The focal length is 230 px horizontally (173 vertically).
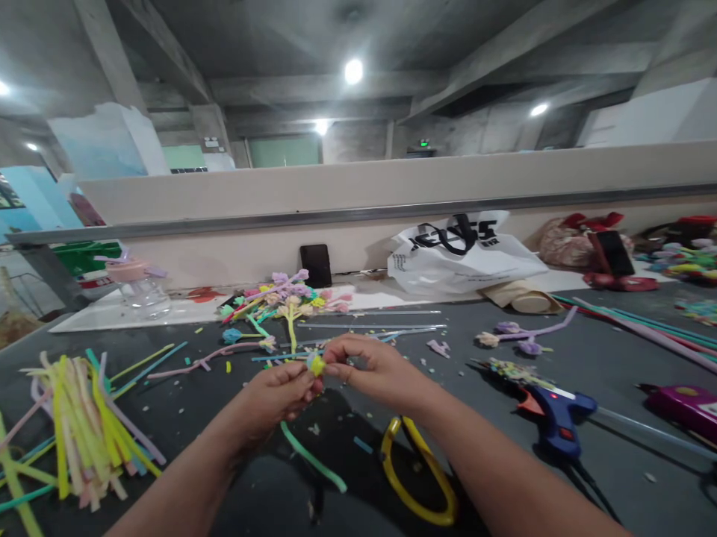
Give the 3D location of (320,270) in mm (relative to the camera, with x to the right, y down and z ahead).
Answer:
(-113, 7, 675)

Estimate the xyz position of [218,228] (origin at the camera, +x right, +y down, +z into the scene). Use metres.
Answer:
(-0.338, -0.131, 0.510)

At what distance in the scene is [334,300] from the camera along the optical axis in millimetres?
563

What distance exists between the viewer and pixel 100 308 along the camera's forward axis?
51.2 centimetres

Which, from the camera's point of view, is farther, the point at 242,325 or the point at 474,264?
the point at 474,264

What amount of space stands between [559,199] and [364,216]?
1.808 feet

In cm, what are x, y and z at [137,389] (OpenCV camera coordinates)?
(-34.5, 25.4, 30.0)

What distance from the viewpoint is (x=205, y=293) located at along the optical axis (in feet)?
2.041

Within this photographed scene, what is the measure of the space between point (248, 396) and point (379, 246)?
1.955 ft

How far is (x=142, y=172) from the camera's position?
1501 mm

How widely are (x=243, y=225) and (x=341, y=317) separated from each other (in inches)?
14.72

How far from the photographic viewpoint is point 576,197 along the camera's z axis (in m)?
0.779

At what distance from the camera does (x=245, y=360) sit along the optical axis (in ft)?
1.241

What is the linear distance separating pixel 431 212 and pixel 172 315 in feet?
2.467

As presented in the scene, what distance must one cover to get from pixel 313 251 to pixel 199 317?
37.4 centimetres

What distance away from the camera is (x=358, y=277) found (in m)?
0.756

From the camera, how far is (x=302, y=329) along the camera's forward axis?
474 mm

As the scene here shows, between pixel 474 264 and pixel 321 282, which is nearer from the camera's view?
pixel 474 264

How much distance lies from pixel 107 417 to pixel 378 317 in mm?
487

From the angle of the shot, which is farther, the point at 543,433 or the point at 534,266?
the point at 534,266

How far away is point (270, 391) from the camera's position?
216mm
